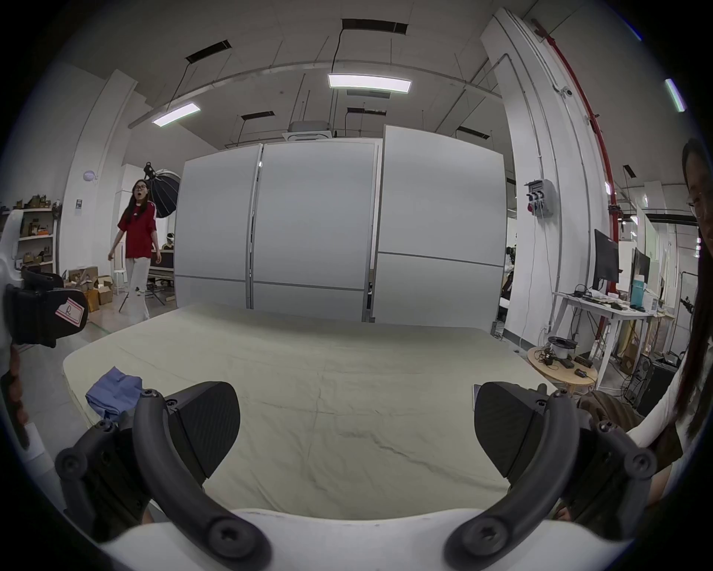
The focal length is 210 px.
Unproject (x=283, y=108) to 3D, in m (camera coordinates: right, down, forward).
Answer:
(-2.309, -5.626, 4.901)

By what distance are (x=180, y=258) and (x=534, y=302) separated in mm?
3718

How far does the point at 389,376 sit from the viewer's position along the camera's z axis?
0.703m

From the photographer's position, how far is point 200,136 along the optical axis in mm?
5437

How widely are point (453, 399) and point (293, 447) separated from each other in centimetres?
49.4

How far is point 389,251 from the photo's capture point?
160.6cm

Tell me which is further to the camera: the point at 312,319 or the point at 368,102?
the point at 368,102

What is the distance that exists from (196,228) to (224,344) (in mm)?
1492

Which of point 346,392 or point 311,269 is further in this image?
point 311,269

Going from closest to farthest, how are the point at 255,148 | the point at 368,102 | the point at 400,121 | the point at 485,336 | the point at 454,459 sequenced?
the point at 454,459, the point at 485,336, the point at 255,148, the point at 368,102, the point at 400,121

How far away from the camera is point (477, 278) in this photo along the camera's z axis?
1.638m

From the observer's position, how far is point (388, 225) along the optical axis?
1.575 m

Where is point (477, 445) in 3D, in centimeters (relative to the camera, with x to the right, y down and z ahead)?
(30.3, 39.8, 37.3)

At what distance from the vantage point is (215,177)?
4.964 ft

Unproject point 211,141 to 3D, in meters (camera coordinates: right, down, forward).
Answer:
(-5.899, -5.904, 5.924)

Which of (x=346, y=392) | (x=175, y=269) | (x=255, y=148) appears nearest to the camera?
(x=346, y=392)

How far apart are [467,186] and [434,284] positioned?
0.905 m

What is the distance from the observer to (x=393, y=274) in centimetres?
163.2

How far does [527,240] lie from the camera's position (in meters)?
1.881

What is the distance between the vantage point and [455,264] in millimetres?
1620

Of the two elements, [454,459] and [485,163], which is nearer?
[454,459]

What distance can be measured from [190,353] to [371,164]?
1.703m

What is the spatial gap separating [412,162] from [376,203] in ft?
1.547
